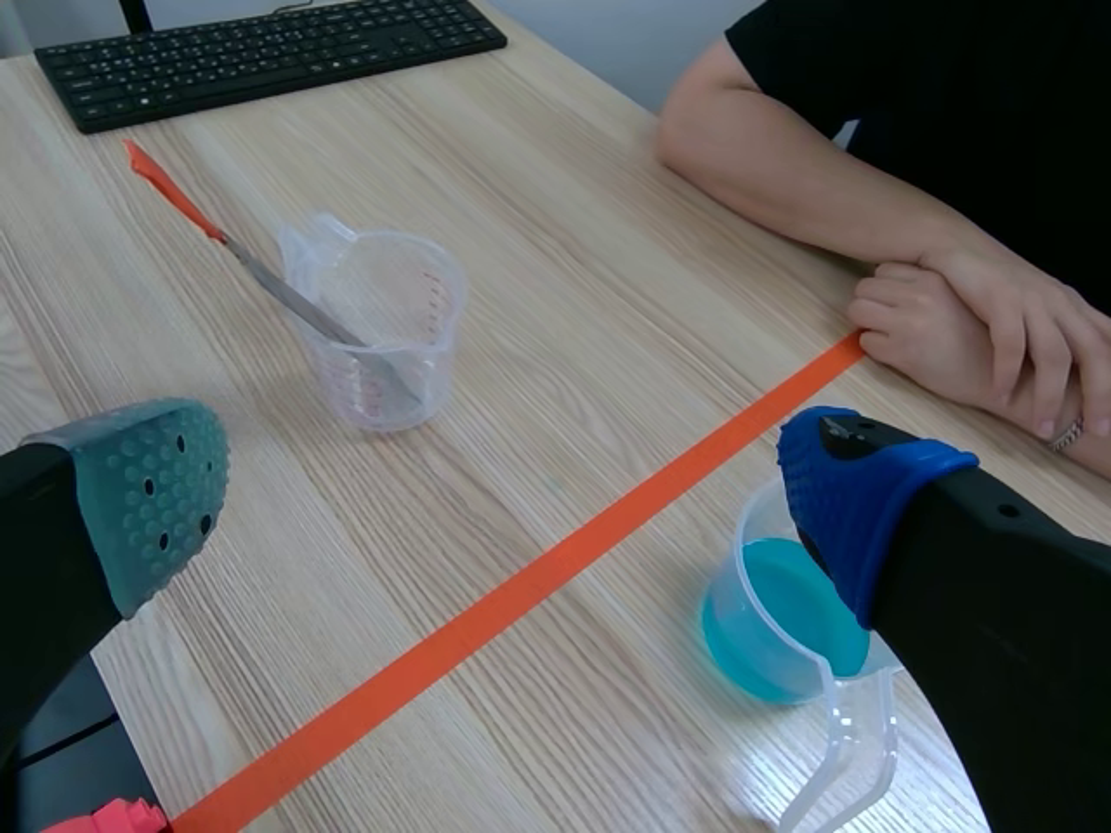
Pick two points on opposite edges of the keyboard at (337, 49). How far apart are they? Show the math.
Physical span ≈ 40.8 cm
Edges: (57, 92), (493, 26)
Apparent span = √((493 − 57)² + (92 − 26)²) = 441 px
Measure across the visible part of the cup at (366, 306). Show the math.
Physical span ≈ 10.8 cm
Edges: (347, 421), (379, 231)
Apparent span = √((379 − 347)² + (421 − 231)²) = 193 px
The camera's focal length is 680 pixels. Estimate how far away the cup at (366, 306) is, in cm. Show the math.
Distance = focal length × physical span / apparent span = 680 × 10.8 / 193 = 38.1 cm
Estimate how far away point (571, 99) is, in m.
0.674
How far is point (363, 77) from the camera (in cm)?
64.9
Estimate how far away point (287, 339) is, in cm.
43.8
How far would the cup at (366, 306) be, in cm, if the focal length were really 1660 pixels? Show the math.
Distance = focal length × physical span / apparent span = 1660 × 10.8 / 193 = 92.9 cm
